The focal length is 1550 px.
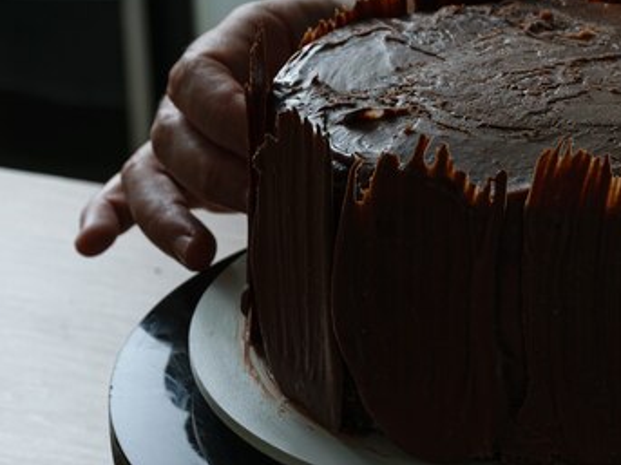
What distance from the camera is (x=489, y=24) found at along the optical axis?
0.91 metres

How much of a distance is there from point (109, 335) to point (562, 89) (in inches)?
19.1

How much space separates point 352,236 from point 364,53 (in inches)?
7.0

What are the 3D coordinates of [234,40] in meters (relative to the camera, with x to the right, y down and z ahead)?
(-0.05, -0.13, 1.05)

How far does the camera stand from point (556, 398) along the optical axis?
28.6 inches

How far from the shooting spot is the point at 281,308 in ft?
2.63

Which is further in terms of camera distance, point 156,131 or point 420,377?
point 156,131

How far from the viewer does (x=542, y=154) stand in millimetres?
699

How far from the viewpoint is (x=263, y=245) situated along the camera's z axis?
31.7 inches

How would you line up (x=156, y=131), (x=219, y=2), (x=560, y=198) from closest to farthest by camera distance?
(x=560, y=198), (x=156, y=131), (x=219, y=2)

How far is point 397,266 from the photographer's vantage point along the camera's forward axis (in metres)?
0.72

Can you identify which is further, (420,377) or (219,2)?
(219,2)

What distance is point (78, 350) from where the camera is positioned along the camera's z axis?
1153 mm

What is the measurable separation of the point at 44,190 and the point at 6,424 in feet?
1.19

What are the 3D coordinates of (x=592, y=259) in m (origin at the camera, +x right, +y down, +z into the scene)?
(0.13, 0.01, 0.70)

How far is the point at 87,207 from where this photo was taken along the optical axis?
1142mm

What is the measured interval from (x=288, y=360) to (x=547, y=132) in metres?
0.18

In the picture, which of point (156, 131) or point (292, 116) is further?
point (156, 131)

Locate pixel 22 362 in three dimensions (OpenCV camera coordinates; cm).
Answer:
(-21, 10, 114)

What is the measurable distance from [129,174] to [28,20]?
59.0 inches

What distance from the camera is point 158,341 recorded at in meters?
0.88

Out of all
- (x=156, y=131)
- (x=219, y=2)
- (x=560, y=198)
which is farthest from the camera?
(x=219, y=2)

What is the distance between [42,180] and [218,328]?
59 centimetres
